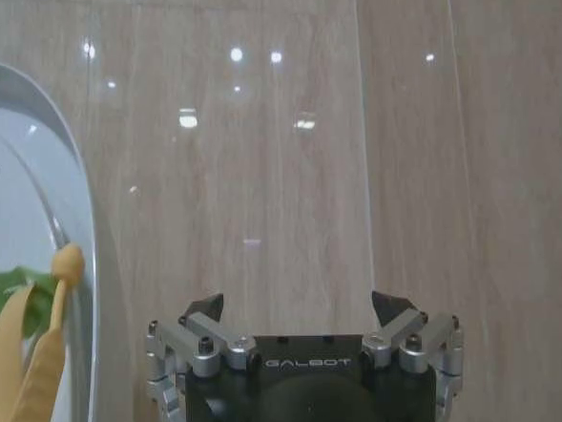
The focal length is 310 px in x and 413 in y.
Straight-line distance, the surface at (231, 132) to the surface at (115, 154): 19.3 cm.
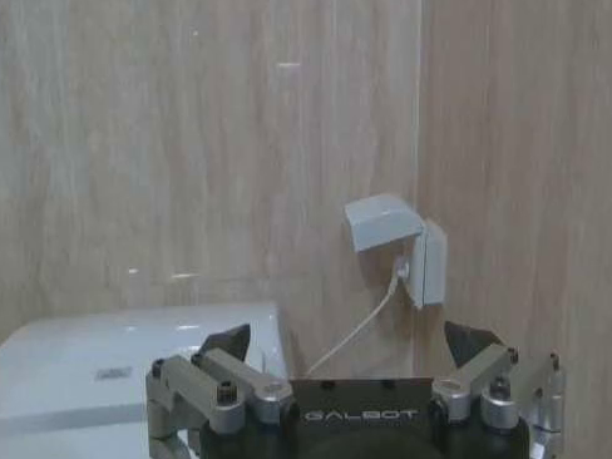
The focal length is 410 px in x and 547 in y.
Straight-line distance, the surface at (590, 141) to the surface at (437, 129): 33.0 cm.
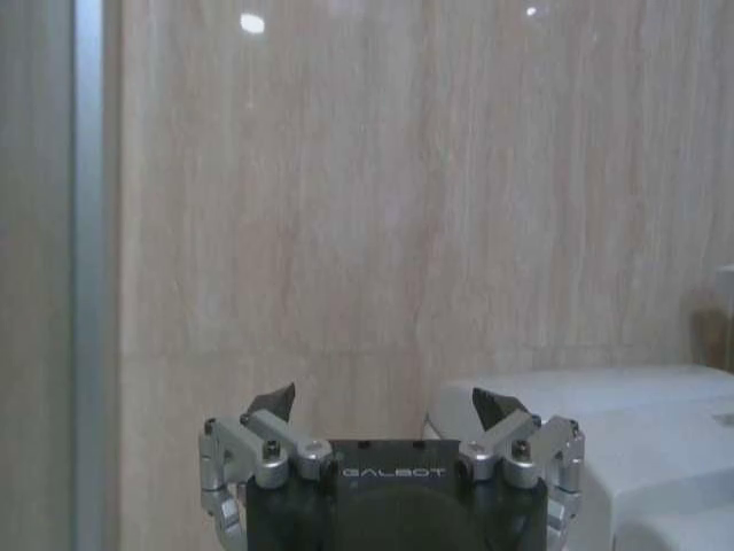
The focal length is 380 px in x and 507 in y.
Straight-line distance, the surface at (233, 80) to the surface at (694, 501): 54.0 cm.
